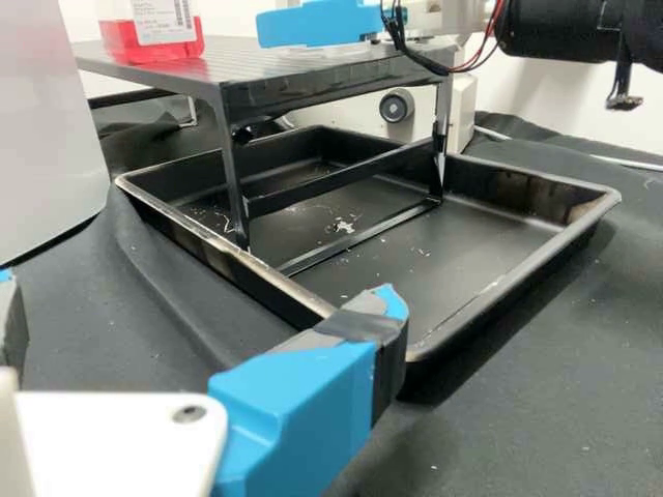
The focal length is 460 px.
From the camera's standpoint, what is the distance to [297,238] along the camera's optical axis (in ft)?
1.436

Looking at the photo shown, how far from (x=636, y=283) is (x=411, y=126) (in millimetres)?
354

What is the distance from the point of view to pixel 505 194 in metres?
0.459

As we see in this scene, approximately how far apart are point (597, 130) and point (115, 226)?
2.094 ft

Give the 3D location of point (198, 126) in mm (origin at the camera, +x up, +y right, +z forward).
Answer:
(228, -241, 860)

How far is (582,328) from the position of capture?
0.306m

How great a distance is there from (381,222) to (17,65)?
0.339m

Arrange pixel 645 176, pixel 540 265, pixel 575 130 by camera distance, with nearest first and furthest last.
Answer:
1. pixel 540 265
2. pixel 645 176
3. pixel 575 130

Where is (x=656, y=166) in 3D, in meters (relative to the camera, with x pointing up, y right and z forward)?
(0.100, 0.389, 0.559)

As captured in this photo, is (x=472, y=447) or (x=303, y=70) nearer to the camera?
(x=472, y=447)

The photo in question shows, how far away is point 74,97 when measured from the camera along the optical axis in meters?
0.439

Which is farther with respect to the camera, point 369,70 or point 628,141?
point 628,141

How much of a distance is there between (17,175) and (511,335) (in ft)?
1.369

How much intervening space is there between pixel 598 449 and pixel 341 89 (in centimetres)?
27.3

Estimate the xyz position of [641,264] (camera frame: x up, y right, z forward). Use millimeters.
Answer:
(-11, 247, 371)

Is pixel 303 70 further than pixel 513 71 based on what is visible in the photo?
No

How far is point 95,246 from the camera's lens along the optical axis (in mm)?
429

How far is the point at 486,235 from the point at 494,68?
16.87 inches

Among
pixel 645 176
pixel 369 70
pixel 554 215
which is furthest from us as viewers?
pixel 645 176

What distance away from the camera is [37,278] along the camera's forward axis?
1.281ft

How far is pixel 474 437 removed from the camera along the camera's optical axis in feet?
0.775

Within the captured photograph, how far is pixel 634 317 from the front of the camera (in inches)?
12.38

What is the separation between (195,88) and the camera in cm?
30.5
